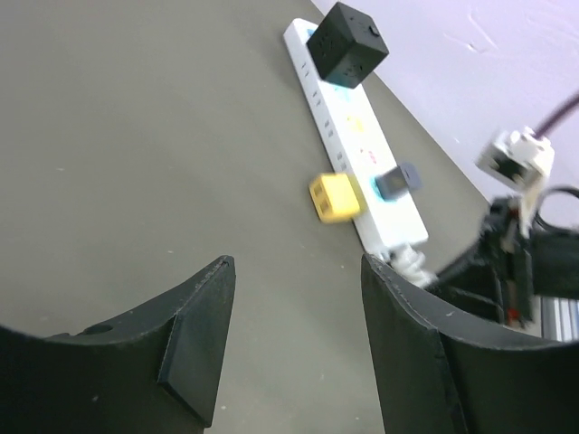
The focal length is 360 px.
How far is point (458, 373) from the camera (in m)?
0.059
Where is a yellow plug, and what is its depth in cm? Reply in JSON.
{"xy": [332, 196], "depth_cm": 34.3}
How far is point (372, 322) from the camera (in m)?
0.126
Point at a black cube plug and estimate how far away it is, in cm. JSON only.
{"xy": [347, 40], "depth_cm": 37.5}
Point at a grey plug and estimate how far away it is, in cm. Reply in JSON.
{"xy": [399, 179], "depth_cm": 35.3}
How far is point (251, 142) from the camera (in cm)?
35.4
